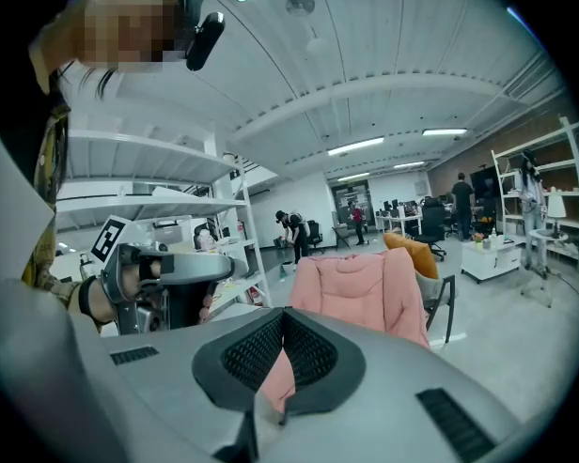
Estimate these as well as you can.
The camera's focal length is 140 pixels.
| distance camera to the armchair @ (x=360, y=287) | 68 cm |
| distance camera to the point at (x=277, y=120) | 184 cm |
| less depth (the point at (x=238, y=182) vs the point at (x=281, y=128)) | the point at (x=281, y=128) |
